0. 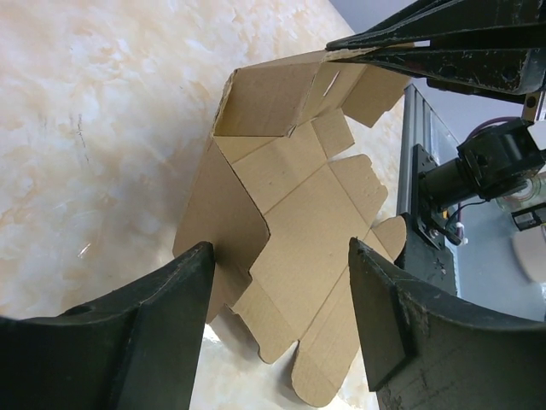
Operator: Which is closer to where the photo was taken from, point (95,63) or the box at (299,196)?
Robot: Point (95,63).
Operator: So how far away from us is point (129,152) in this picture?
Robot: 21.9 cm.
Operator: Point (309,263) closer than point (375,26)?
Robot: No.
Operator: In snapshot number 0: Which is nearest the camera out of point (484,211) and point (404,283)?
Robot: Point (404,283).
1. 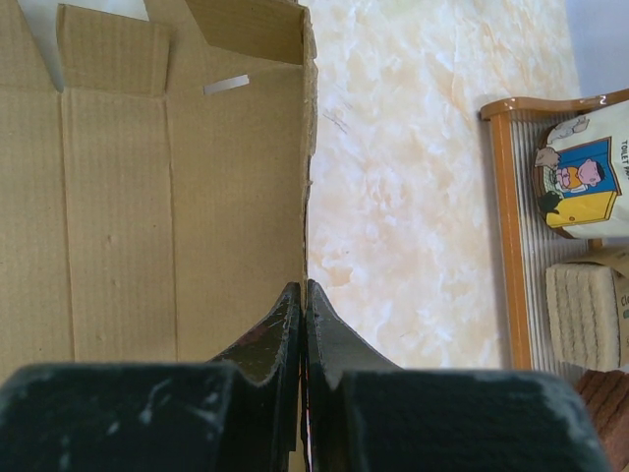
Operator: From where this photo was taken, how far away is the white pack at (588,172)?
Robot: 33.5 cm.
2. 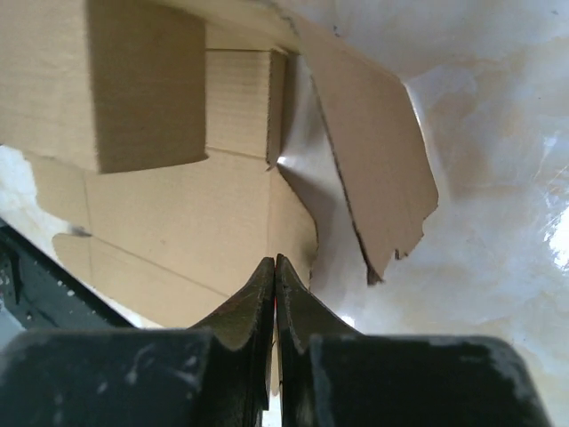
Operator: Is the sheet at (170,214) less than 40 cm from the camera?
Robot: Yes.
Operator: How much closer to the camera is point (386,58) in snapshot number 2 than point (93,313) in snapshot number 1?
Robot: 5.9 cm.
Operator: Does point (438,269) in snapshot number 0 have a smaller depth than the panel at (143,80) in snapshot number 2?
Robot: No.
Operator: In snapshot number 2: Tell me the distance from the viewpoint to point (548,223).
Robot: 12.1 cm.
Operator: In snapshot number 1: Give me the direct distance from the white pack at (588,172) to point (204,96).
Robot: 32.5 cm.
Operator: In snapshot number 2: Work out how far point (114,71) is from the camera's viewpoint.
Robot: 9.6 cm.
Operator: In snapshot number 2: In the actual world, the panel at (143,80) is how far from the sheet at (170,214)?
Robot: 12.8 cm.
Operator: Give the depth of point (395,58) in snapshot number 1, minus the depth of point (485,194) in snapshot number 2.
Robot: 18.6 cm.
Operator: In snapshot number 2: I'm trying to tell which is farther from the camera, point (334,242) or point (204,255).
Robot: Point (204,255).
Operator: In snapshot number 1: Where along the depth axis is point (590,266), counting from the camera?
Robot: 36.5 cm.
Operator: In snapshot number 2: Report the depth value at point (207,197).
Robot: 20.0 cm.
